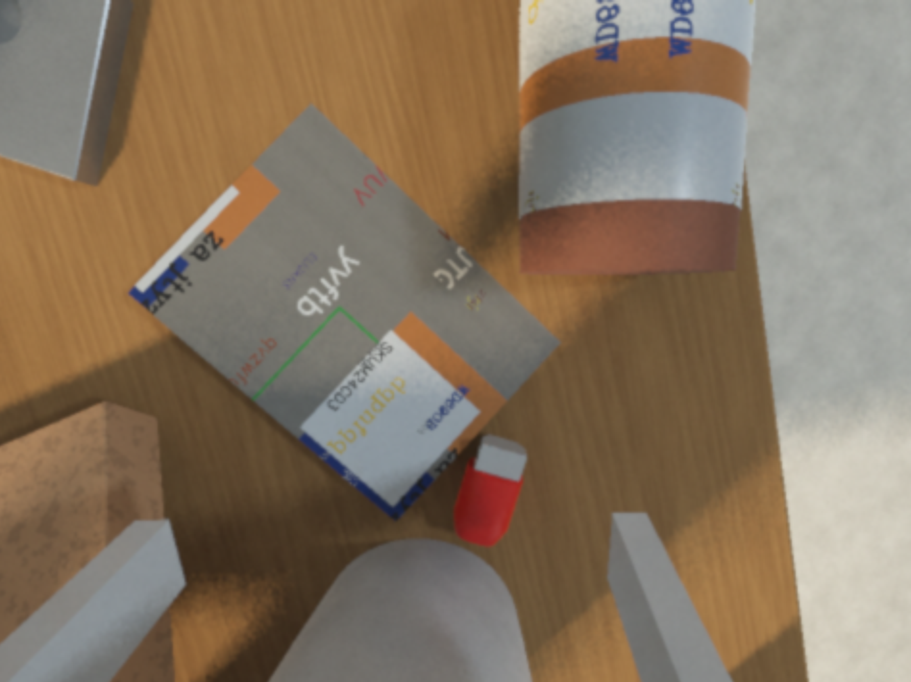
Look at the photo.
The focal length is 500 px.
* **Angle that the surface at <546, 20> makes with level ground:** 57°
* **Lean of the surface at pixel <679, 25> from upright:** 86°
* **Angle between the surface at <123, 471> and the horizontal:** 90°
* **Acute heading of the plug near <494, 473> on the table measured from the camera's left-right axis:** 74°
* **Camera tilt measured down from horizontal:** 83°
